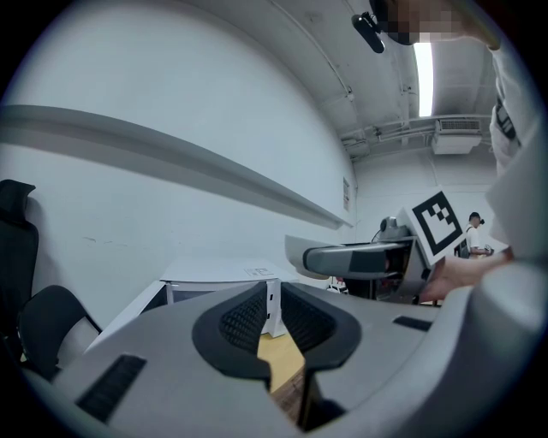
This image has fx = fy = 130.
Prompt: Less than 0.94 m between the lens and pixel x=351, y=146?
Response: no

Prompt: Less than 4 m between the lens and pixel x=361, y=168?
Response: yes

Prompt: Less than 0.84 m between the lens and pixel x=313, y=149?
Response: no

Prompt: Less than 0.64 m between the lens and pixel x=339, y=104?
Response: no

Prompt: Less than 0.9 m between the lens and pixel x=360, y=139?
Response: no

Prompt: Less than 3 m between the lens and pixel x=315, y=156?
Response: yes

